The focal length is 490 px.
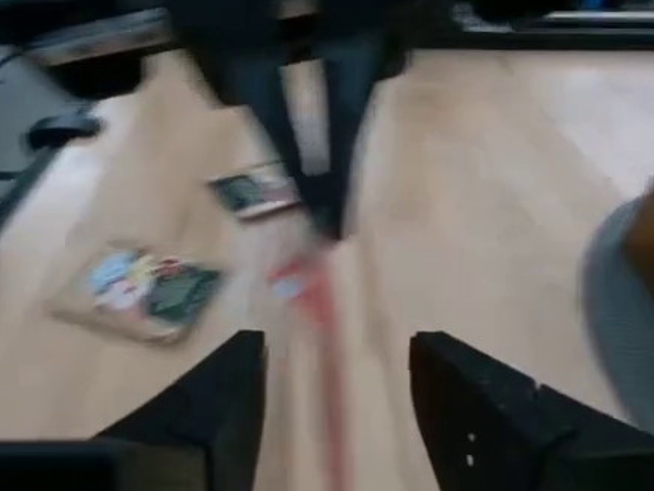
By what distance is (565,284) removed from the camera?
28.5 centimetres

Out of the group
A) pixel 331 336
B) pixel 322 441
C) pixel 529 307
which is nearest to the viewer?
pixel 322 441

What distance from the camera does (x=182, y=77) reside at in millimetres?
507

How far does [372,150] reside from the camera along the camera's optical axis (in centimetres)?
40.1

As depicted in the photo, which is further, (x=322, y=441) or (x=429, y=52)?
(x=429, y=52)

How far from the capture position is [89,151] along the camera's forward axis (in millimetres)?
380

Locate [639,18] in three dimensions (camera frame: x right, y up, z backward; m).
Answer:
(0.395, 0.287, -0.658)

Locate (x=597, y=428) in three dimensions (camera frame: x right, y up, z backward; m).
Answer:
(0.034, -0.023, -0.065)

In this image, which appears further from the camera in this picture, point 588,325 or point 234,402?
point 588,325

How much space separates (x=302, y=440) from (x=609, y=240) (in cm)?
23.3

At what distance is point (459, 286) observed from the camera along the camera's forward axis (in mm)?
279

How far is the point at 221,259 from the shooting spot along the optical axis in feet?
0.942

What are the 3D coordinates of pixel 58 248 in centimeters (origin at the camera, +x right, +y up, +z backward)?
(-16.3, -0.2, -28.6)

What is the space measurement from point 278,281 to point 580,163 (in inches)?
10.48

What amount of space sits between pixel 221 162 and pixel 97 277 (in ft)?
0.471

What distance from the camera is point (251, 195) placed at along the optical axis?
33.8cm

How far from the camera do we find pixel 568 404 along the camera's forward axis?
7.2 cm

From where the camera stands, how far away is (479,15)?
0.189 m

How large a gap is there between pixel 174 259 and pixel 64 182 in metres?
0.129

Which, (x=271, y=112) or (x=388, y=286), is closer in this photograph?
(x=271, y=112)

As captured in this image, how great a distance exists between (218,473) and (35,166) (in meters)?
0.371

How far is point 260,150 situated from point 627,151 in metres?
0.295

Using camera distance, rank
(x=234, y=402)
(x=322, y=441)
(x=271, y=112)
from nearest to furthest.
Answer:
(x=234, y=402) < (x=271, y=112) < (x=322, y=441)
